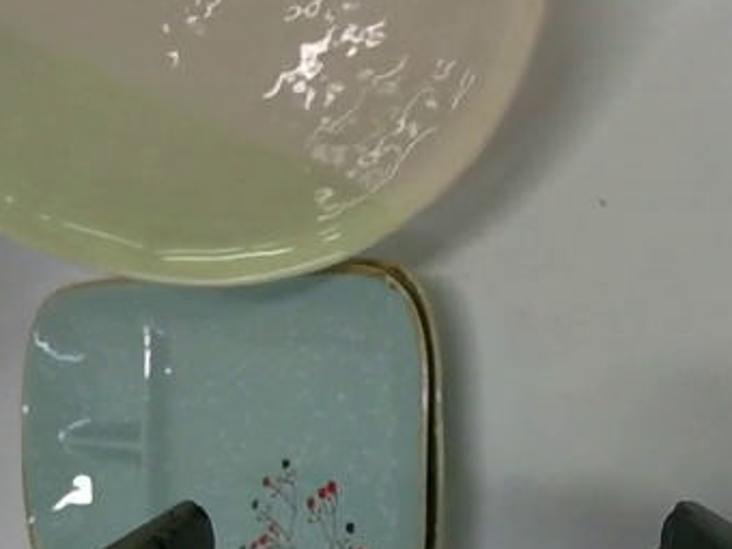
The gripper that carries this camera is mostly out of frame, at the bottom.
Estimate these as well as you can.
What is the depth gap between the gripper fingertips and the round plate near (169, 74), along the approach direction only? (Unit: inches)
Around 5.8 inches forward.
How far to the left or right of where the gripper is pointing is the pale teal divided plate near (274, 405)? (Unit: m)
0.061 meters to the left, roughly.
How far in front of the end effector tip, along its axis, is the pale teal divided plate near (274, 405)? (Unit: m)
Approximately 0.125 meters.
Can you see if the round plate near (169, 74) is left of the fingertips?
Yes
